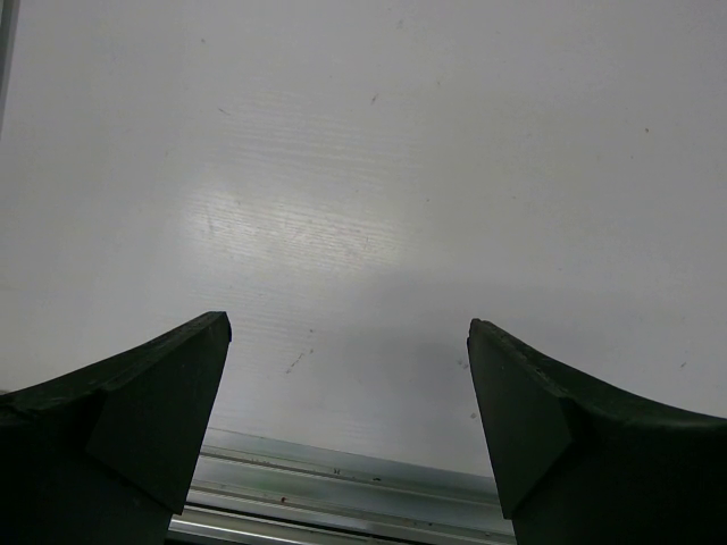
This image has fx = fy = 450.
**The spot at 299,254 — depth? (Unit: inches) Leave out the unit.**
13.4

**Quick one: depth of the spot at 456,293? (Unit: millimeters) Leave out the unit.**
337

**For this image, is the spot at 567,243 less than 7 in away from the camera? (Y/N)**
N

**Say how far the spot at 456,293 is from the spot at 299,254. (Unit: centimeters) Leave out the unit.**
12.2

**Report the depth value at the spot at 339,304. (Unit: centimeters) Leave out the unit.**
34.0

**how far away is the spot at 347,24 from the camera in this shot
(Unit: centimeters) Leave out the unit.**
33.9

